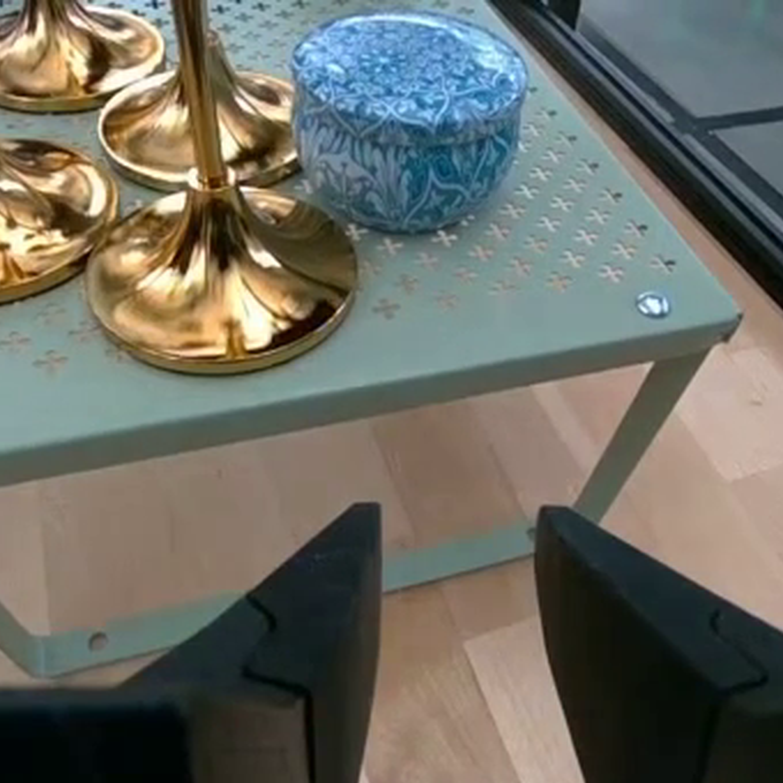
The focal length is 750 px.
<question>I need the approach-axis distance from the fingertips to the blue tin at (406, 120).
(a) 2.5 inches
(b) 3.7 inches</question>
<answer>(b)</answer>
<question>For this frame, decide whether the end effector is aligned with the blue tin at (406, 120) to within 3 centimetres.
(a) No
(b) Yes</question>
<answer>(a)</answer>
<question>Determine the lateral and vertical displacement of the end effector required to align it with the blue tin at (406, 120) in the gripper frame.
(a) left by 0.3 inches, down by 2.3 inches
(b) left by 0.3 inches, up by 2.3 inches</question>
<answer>(b)</answer>
